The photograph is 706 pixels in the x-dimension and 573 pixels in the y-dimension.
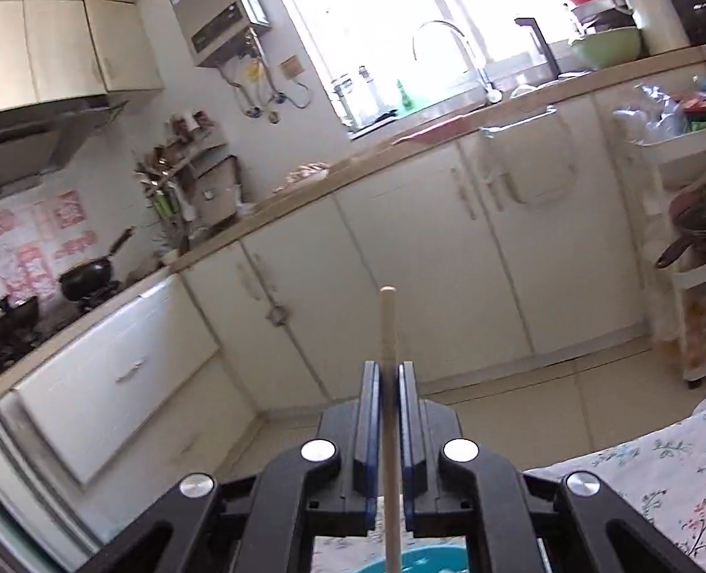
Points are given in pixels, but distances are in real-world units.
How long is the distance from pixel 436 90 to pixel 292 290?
3.065 feet

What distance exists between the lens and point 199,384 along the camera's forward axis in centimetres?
132.1

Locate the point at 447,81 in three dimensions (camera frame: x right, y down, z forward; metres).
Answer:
(0.351, -0.795, 1.327)

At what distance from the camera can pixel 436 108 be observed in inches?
53.51

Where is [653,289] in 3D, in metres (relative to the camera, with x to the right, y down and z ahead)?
(0.716, 0.011, 0.733)

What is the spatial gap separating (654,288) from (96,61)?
2243mm

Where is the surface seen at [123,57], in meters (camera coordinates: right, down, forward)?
(-1.154, -1.094, 1.420)

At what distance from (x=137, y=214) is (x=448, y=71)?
1.672m

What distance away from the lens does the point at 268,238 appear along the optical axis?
1.174m

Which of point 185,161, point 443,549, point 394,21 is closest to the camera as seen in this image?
point 443,549

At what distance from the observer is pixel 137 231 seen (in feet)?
5.948

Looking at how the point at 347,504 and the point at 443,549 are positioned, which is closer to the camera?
the point at 347,504

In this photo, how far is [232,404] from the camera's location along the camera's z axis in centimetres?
143.4

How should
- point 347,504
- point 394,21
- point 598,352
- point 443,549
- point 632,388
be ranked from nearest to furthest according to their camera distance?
point 347,504 < point 443,549 < point 632,388 < point 598,352 < point 394,21

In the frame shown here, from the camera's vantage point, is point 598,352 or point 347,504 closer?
point 347,504

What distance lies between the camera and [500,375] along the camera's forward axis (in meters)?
1.119

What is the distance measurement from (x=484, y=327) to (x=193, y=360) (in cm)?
99.4

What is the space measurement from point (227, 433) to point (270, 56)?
154.7 centimetres

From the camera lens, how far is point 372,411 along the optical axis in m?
0.098

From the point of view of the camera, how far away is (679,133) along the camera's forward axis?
49.0cm

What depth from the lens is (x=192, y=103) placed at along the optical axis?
1.623 metres

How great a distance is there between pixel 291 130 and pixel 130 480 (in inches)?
57.16

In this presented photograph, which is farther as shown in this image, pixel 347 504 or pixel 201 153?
pixel 201 153
